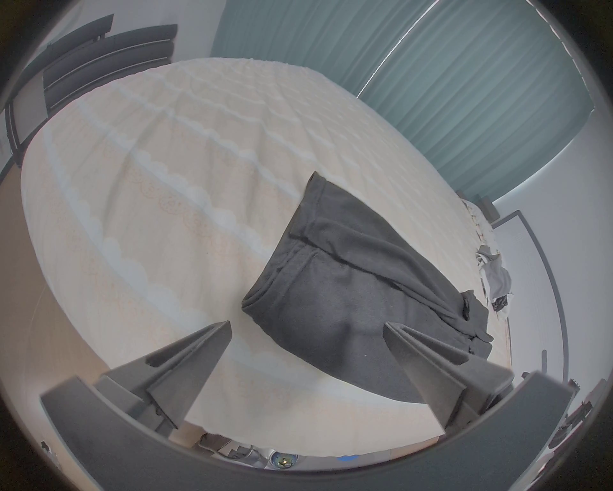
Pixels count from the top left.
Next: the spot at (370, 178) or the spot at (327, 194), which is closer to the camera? The spot at (327, 194).
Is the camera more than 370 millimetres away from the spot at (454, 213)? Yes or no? Yes.
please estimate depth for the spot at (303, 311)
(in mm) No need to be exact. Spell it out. One hundred twenty millimetres.
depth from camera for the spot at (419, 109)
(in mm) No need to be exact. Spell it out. Nine hundred forty-two millimetres.
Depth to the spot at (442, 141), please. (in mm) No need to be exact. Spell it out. One thousand thirty-nine millimetres.
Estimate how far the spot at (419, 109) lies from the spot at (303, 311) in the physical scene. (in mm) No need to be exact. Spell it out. One thousand six hundred ninety-seven millimetres.
